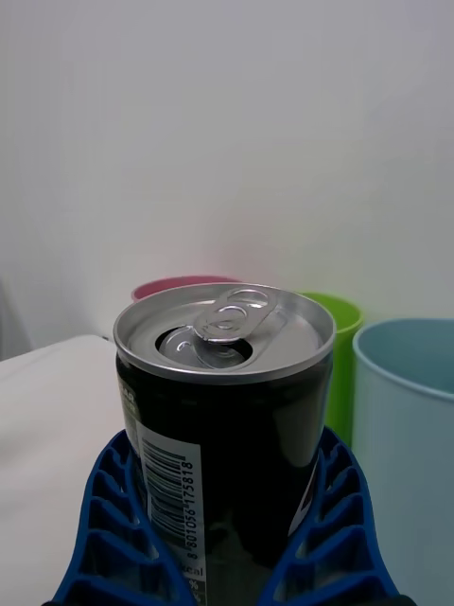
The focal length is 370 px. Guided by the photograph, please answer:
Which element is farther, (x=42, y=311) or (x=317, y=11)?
(x=42, y=311)

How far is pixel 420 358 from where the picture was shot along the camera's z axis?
1.237 ft

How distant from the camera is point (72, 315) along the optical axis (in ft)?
3.349

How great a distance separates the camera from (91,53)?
2.175 ft

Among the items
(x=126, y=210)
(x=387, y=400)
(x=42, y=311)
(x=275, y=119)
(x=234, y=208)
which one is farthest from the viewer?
(x=42, y=311)

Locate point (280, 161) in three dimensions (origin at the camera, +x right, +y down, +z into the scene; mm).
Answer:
(75, -190, 487)

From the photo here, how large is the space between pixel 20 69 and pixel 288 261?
0.780 m

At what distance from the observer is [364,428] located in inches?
12.34

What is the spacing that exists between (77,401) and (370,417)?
0.546m

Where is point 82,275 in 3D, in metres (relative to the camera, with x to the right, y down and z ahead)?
(-0.346, -0.076, 0.917)

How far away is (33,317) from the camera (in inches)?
47.69

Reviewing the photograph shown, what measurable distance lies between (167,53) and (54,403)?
0.615 m

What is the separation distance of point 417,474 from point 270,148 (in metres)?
0.407

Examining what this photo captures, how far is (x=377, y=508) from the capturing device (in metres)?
0.314

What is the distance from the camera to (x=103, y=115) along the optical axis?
0.692 m

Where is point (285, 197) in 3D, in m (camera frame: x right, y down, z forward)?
(0.083, -0.145, 0.496)

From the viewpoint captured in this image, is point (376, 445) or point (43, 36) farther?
point (43, 36)

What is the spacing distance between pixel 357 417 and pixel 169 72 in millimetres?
551

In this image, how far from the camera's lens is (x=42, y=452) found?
547 mm

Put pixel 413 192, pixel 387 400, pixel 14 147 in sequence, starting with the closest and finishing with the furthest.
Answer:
pixel 387 400, pixel 413 192, pixel 14 147

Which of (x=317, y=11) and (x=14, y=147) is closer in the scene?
(x=317, y=11)

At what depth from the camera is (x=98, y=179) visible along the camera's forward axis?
0.759 metres
